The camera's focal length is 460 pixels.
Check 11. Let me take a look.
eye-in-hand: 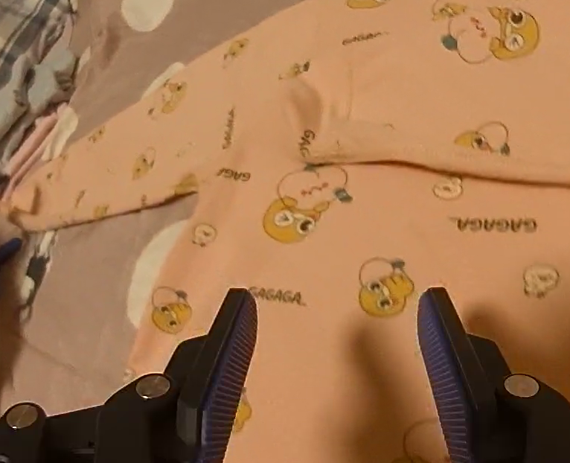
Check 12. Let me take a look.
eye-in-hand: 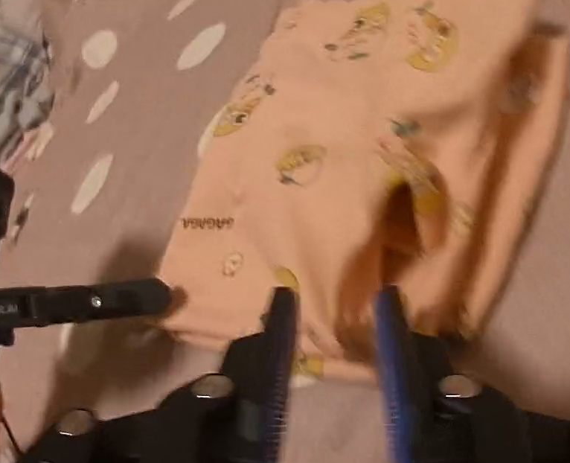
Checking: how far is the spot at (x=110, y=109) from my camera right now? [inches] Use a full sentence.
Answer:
The spot at (x=110, y=109) has a depth from the camera of 21.4 inches.
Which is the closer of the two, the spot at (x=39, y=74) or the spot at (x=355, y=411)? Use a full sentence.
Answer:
Between the spot at (x=39, y=74) and the spot at (x=355, y=411), the one closer to the camera is the spot at (x=355, y=411).
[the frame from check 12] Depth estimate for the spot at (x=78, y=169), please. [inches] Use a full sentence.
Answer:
The estimated depth of the spot at (x=78, y=169) from the camera is 19.8 inches.
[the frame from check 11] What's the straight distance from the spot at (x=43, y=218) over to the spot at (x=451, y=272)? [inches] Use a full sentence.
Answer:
The spot at (x=451, y=272) lies at a distance from the spot at (x=43, y=218) of about 15.3 inches.
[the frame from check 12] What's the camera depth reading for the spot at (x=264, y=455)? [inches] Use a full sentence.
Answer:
The range from the camera to the spot at (x=264, y=455) is 2.9 inches.
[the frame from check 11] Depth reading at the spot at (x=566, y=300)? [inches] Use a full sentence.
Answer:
The distance between the lens and the spot at (x=566, y=300) is 5.1 inches.
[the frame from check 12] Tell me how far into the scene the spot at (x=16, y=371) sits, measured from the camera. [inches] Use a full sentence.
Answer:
The estimated depth of the spot at (x=16, y=371) from the camera is 14.3 inches.
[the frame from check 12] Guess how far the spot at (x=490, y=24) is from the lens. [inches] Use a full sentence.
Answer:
The distance from the camera to the spot at (x=490, y=24) is 7.4 inches.
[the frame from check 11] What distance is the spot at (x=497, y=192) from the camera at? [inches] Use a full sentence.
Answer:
The camera is separated from the spot at (x=497, y=192) by 6.4 inches.
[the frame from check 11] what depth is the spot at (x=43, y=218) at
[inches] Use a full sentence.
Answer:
The spot at (x=43, y=218) is at a depth of 16.1 inches.
